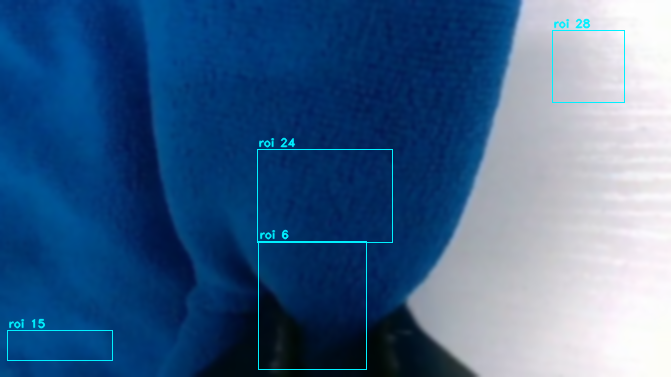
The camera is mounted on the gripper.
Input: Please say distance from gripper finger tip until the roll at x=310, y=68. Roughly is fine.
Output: roughly 59 millimetres
